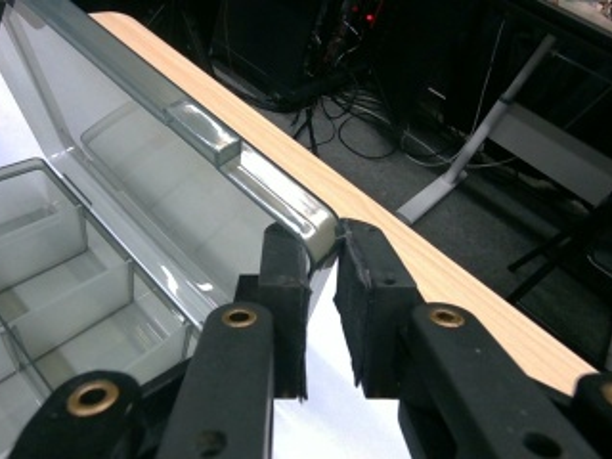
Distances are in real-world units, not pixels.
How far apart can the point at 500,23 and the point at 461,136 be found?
0.52 m

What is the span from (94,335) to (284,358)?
0.19 metres

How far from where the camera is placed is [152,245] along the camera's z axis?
0.742 feet

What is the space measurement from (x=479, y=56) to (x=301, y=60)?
2.140ft

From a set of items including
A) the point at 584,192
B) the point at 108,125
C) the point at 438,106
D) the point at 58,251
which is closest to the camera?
the point at 108,125

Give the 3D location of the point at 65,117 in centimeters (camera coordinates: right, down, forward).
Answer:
(-12.9, -6.0, 21.6)

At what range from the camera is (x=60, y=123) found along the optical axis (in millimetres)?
227

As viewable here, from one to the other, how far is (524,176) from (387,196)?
78.7 cm

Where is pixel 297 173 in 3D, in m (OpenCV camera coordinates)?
(-0.009, -0.056, 0.413)

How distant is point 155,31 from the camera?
4.490ft

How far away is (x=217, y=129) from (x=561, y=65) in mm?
1696

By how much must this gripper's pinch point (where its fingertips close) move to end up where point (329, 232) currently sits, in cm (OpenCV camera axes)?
(0.3, -0.6, -1.4)

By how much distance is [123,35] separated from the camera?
486mm

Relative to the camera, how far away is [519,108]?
1380 millimetres

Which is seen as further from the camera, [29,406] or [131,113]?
[29,406]

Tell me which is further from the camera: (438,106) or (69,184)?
(438,106)

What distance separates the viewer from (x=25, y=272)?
0.750ft

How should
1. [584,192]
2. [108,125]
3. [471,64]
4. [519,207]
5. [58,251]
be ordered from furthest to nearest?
[519,207], [471,64], [584,192], [58,251], [108,125]

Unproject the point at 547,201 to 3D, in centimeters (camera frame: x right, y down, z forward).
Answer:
(102.2, -11.7, 180.9)

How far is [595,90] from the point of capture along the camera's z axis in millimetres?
1430

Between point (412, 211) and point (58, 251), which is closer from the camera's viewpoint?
point (58, 251)

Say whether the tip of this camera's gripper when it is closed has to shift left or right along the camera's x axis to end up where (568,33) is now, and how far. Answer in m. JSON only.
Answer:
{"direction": "right", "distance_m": 0.469}

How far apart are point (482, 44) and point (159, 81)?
167.0cm

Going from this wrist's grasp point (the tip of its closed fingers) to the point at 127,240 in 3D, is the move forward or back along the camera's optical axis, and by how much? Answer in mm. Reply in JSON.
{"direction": "forward", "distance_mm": 114}

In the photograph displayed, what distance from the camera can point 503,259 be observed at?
1465 millimetres

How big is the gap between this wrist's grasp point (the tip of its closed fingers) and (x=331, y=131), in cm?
160.7

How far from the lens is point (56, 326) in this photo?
0.20m
